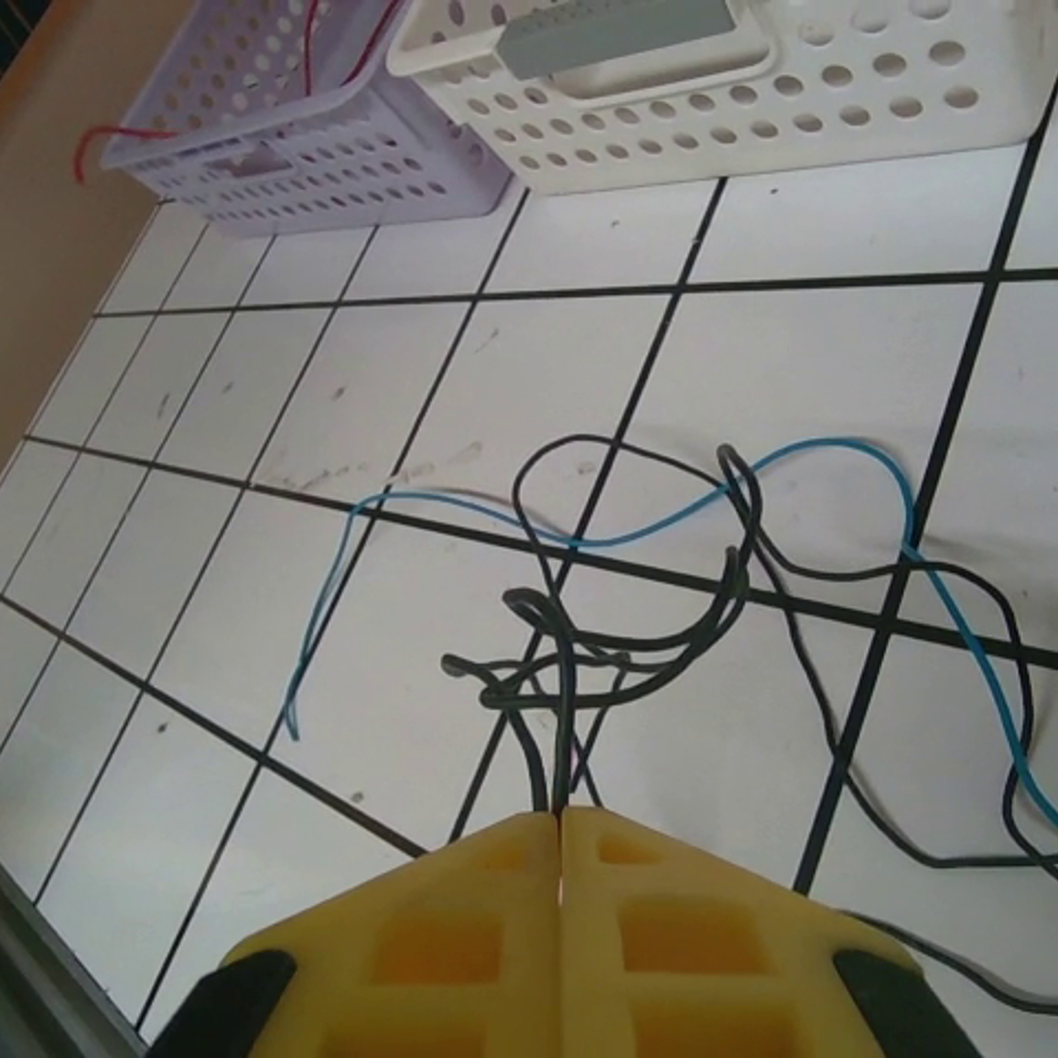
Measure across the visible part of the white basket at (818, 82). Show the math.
True span ≈ 20.0 cm
Opposite edges: (433, 96), (1048, 96)
Span in the image = 1048 − 433 = 615 px
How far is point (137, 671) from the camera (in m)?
0.391
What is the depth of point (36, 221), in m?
0.659
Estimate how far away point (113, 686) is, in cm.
39.8
